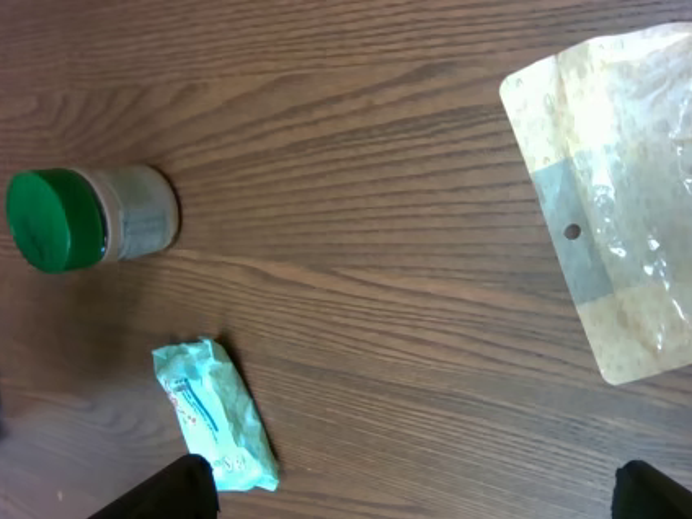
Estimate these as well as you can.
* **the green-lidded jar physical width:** 6.0cm.
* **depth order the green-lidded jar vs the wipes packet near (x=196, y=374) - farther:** The wipes packet.
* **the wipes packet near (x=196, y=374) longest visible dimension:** 12.3cm.
